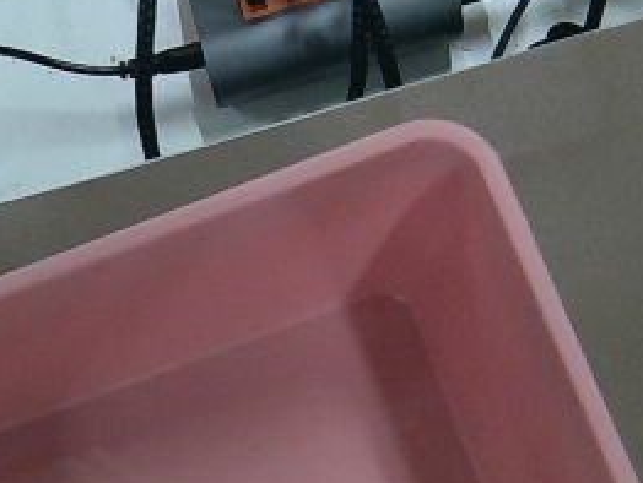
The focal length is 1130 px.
deeper of the spot at <62, 405> and the spot at <33, 18>: the spot at <33, 18>
distance from camera to the spot at <597, 121>: 13.2 inches
more remote of the spot at <455, 40> and the spot at <327, 273>: the spot at <455, 40>
the spot at <423, 231> compared to the spot at <84, 96>, nearer: the spot at <423, 231>
